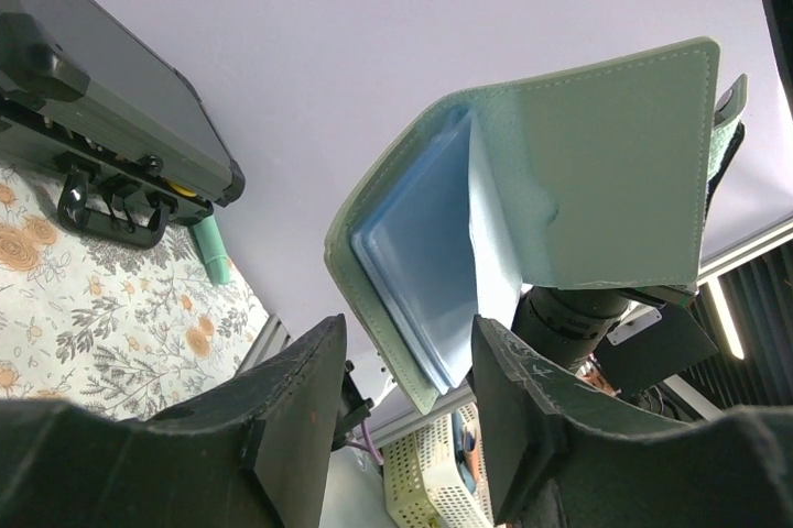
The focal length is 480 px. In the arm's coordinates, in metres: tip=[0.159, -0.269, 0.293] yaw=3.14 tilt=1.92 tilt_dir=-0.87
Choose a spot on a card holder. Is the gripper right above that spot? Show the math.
Card holder: pixel (591, 134)
Spot straight below the gripper: left of the picture
Gap right in the picture ≈ -0.024 m (as if seen from straight overhead; perspective puts the point's pixel right of the landing spot)
Gap up in the picture ≈ 0.021 m
Picture right, in the arm's axes = (cos(yaw), sin(yaw)) = (cos(3.14), sin(3.14)) = (-1.000, 0.002)
Picture up, in the arm's axes = (-sin(yaw), cos(yaw)) = (-0.002, -1.000)
Move = gap right × picture right + gap up × picture up = -0.024 × (-1.000, 0.002) + 0.021 × (-0.002, -1.000) = (0.024, -0.021) m
New position = tip + move = (0.159, -0.269) + (0.024, -0.021) = (0.183, -0.290) m
Distance to move = √(0.024² + (-0.021)²) = 0.032 m
Lined up (within 0.02 m)? 0.032 ≥ 0.02, so no
